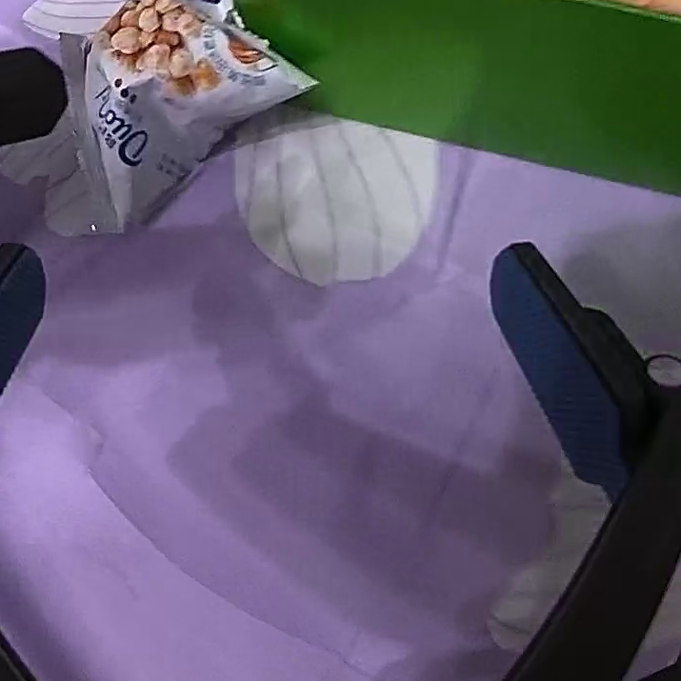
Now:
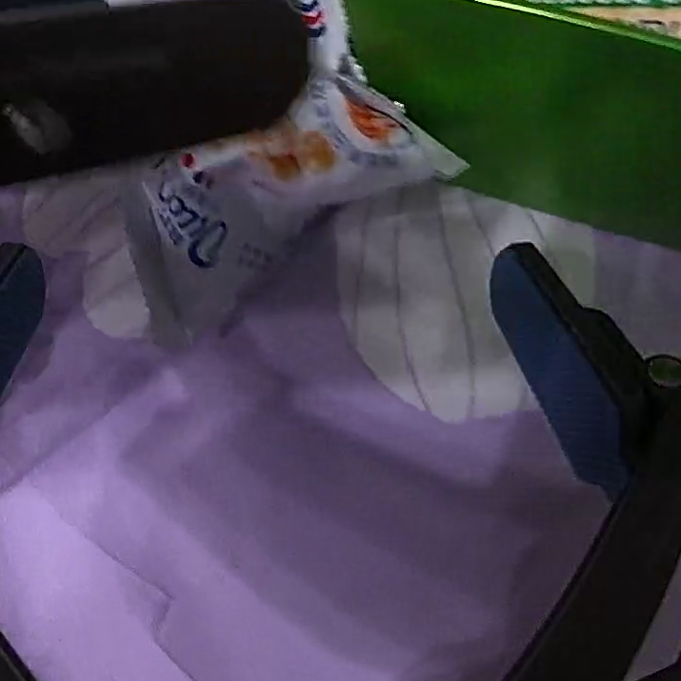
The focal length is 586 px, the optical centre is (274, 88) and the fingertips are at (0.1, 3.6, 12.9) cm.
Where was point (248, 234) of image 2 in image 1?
[165, 144]
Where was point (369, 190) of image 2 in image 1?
[246, 104]
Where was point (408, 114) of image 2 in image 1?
[272, 47]
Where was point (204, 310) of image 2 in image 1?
[131, 198]
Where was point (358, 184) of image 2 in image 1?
[236, 98]
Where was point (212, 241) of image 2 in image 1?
[136, 145]
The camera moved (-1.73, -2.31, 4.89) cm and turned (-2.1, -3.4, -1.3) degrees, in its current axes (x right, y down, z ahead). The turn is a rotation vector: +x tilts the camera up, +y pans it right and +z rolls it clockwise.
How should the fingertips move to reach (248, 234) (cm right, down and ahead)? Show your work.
Same point in image 1: (165, 144)
Lens distortion: small
Without the rotation = (165, 144) rotated by (2.1, 3.4, 1.3) degrees = (200, 120)
Shift in y = 120 − 234 = -114 px
Pixels from centre = 120 − 88 = 32 px
Depth = (focal length × move down − pixels from centre × move ahead) ÷ shift = (586 × (-2.31) − 32 × 4.89) ÷ (-114) = (-1353.66 − 156.48) ÷ (-114) = -1510.14 ÷ (-114) = 13.2 cm
Right of the camera = (x − centre x) × depth ÷ focal length = (248 − 274) × 13.2 ÷ 586 = -0.6 cm
Down from the camera = (y − centre y) × depth ÷ focal length = (234 − 88) × 13.2 ÷ 586 = 3.3 cm
From the fingertips = (right, down, depth) − fingertips = (-0.6, 3.3, 13.2) − (0.1, 3.6, 12.9) = (-0.7, -0.3, 0.3) cm
Between the fingers? yes
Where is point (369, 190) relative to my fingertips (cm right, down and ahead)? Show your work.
Same point in image 1: (246, 104)
Lens distortion: small
Without the rotation = (246, 104) rotated by (2.1, 3.4, 1.3) degrees = (281, 82)
Shift in y = 82 − 190 = -108 px
Pixels from centre = 82 − 88 = -6 px
Depth = (focal length × move down − pixels from centre × move ahead) ÷ shift = (586 × (-2.31) − (-6) × 4.89) ÷ (-108) = (-1353.66 − (-29.34)) ÷ (-108) = -1324.32 ÷ (-108) = 12.3 cm
Right of the camera = (x − centre x) × depth ÷ focal length = (369 − 274) × 12.3 ÷ 586 = 2.0 cm
Down from the camera = (y − centre y) × depth ÷ focal length = (190 − 88) × 12.3 ÷ 586 = 2.1 cm
From the fingertips = (right, down, depth) − fingertips = (2.0, 2.1, 12.3) − (0.1, 3.6, 12.9) = (1.9, -1.5, -0.6) cm
Between the fingers? maybe
